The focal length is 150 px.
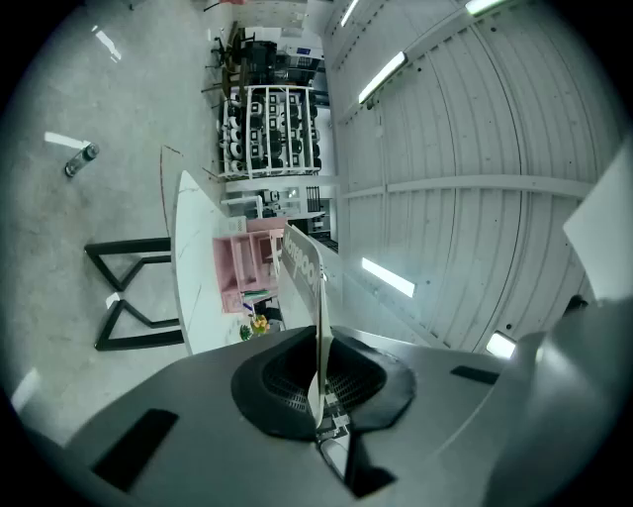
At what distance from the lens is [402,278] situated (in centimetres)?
180.6

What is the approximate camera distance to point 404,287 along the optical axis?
1.776 metres

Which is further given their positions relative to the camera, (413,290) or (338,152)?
(338,152)

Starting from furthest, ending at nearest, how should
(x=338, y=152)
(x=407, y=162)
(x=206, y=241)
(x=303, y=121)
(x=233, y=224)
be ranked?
(x=338, y=152)
(x=303, y=121)
(x=407, y=162)
(x=233, y=224)
(x=206, y=241)

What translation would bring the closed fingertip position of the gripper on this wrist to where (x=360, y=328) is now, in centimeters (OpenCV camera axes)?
(114.1, 196.5, 354.9)

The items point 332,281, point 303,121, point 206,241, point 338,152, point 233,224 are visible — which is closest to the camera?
point 206,241

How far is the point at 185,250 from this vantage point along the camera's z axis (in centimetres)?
33.9

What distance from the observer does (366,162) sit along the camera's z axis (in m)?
2.756

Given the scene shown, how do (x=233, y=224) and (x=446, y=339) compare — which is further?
(x=446, y=339)

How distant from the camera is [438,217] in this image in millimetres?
1567

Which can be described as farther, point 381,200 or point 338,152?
point 338,152

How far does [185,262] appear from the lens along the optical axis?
1.093 ft

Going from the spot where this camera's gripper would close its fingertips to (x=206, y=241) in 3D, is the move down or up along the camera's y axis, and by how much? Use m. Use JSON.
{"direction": "up", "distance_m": 0.097}

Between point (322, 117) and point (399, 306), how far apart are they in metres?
6.914

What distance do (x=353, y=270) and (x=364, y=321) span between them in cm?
138.3

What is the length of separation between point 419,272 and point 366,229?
154.5cm

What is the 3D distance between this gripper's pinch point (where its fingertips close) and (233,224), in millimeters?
685

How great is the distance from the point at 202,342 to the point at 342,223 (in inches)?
149.24

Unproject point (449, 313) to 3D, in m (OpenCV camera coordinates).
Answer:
(1.717, 0.789, 1.487)

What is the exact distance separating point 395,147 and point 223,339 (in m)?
2.997

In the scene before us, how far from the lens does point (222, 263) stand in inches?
23.75

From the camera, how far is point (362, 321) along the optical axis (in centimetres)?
371.0

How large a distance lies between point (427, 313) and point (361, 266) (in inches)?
75.32

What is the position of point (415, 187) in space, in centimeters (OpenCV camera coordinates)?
(125.4, -83.2, 161.4)

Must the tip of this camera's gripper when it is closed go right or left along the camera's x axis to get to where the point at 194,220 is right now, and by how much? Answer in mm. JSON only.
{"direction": "left", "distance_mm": 405}

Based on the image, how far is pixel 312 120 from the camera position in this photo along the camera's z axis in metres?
2.715

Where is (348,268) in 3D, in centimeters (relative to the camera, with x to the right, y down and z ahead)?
(88.5, 45.5, 416.7)
